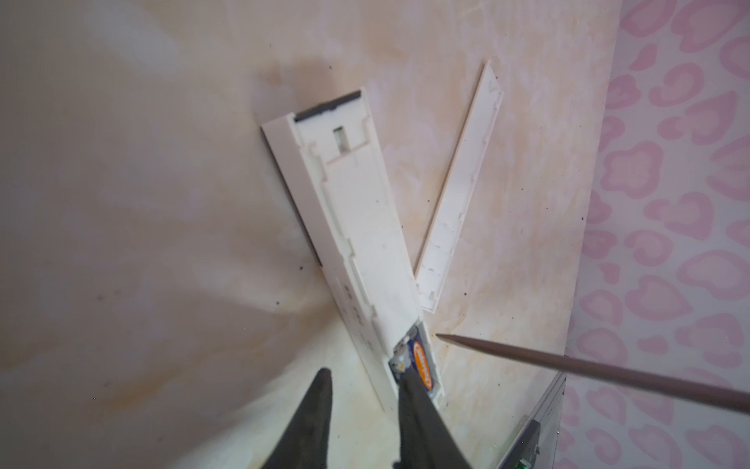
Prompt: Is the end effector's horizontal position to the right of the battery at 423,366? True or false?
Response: false

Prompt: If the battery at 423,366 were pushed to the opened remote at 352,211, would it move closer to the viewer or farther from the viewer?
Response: closer

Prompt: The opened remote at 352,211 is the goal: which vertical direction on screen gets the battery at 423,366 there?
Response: up

